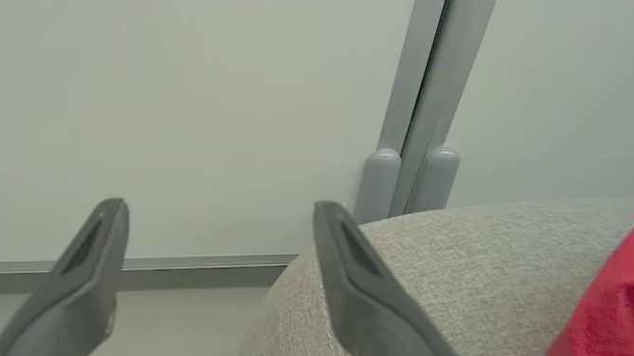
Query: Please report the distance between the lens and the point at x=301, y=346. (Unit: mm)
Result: 222
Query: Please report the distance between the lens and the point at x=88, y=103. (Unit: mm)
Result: 416
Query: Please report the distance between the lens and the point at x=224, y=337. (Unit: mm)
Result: 559
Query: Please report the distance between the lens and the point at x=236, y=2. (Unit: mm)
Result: 407
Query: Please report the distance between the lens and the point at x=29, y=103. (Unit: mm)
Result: 399
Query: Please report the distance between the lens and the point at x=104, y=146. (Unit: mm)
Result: 445
